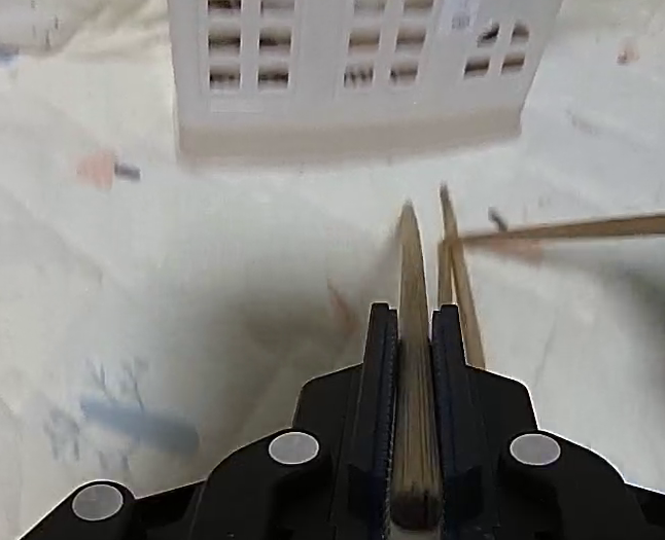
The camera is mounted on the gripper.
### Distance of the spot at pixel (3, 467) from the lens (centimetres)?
Estimated at 20.6 centimetres.

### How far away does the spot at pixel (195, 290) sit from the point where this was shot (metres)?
Somewhere near 0.266 metres.

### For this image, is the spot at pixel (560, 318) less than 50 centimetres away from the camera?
Yep

